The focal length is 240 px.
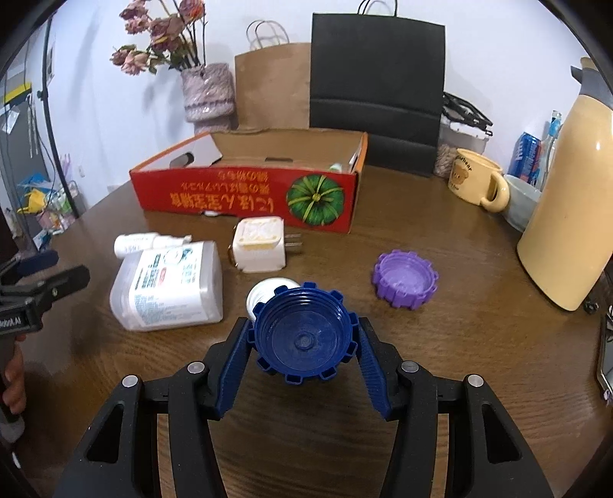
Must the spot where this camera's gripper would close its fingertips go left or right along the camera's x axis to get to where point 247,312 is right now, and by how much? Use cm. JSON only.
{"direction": "left", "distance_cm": 4.3}

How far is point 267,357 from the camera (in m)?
0.10

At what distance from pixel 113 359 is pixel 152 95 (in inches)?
33.59

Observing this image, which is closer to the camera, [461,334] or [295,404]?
[295,404]

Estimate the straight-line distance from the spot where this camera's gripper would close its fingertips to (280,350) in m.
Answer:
0.03

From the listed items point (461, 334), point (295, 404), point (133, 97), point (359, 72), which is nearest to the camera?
point (295, 404)

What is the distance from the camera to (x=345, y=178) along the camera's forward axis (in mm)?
203

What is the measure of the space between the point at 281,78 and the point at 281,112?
0.08m

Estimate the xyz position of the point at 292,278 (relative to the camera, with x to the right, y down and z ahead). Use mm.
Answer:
(-9, 16, 200)

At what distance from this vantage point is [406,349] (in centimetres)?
14.7

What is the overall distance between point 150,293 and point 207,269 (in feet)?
0.15

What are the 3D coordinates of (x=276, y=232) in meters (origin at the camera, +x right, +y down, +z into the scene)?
(-0.022, -0.023, 0.196)

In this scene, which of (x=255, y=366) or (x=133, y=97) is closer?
(x=255, y=366)

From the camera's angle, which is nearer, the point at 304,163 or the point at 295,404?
the point at 295,404

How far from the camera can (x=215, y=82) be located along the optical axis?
0.40m

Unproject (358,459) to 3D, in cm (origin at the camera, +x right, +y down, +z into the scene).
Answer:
(3.1, 11.1, 9.4)

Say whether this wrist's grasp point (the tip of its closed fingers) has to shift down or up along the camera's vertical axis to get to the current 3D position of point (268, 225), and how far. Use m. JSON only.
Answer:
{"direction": "up", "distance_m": 0.067}

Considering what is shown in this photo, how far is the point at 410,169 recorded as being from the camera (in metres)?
0.40

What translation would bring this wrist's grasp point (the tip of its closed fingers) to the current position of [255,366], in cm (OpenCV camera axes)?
(-3.2, 3.3, 1.3)

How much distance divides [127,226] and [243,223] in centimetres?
22.2

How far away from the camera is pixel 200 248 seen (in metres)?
0.17

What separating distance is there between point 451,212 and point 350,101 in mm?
268

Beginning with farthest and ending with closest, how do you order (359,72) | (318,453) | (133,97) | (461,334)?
(133,97) → (359,72) → (461,334) → (318,453)

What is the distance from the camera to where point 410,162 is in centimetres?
39.2

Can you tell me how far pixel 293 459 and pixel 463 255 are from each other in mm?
252

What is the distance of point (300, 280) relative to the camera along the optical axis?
7.82 inches

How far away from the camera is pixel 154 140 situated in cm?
66.3
